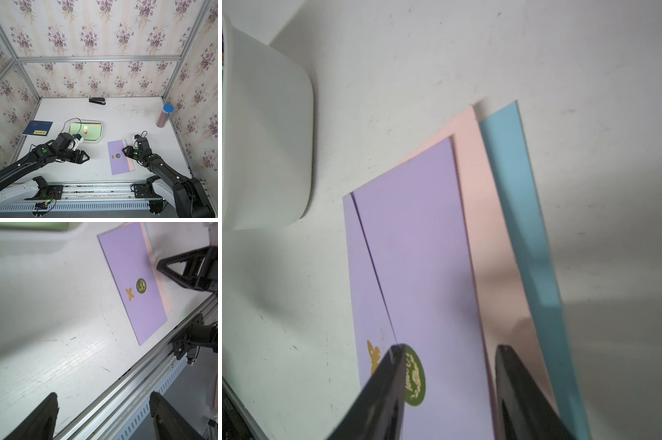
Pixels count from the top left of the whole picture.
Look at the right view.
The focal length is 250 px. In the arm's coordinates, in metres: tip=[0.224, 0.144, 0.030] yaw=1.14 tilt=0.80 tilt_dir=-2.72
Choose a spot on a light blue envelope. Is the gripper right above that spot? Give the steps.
Light blue envelope: at (514, 189)
Spot straight below the gripper: (481, 335)
Gap right in the image: about 0.017 m
Gap up in the image: about 0.063 m
Image right, in the arm's axes = (cos(yaw), sin(yaw)) = (cos(1.14), sin(1.14)) = (0.418, 0.909)
Image up, in the arm's axes = (-sin(yaw), cos(yaw)) = (-0.909, 0.418)
Move = gap right * image right + gap up * image up = 0.017 * (0.418, 0.909) + 0.063 * (-0.909, 0.418) = (-0.050, 0.042) m
Target = tip + move = (0.224, 0.144) + (-0.050, 0.042) = (0.174, 0.186) m
Length of the move = sqrt((-0.050)^2 + 0.042^2) = 0.065 m
Lined up (within 0.02 m)? 0.065 >= 0.02, so no
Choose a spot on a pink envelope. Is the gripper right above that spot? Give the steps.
Pink envelope: at (475, 189)
Spot straight below the gripper: (481, 335)
Gap right in the image: about -0.002 m
Gap up in the image: about 0.064 m
Image right, in the arm's axes = (cos(yaw), sin(yaw)) = (cos(1.14), sin(1.14)) = (0.418, 0.909)
Image up, in the arm's axes = (-sin(yaw), cos(yaw)) = (-0.909, 0.418)
Move = gap right * image right + gap up * image up = -0.002 * (0.418, 0.909) + 0.064 * (-0.909, 0.418) = (-0.059, 0.025) m
Target = tip + move = (0.224, 0.144) + (-0.059, 0.025) = (0.165, 0.169) m
Length of the move = sqrt((-0.059)^2 + 0.025^2) = 0.064 m
Lined up (within 0.02 m)? 0.064 >= 0.02, so no
